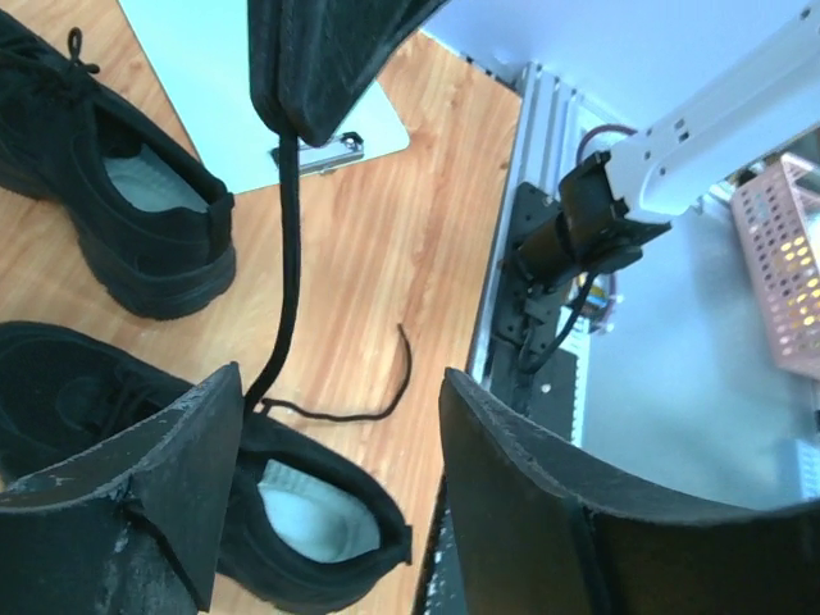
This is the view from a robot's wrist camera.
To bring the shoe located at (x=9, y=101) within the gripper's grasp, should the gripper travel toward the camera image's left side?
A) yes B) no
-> A
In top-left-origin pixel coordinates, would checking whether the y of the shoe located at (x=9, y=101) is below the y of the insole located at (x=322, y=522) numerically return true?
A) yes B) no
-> A
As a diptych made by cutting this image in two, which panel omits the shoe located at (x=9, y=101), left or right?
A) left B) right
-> B
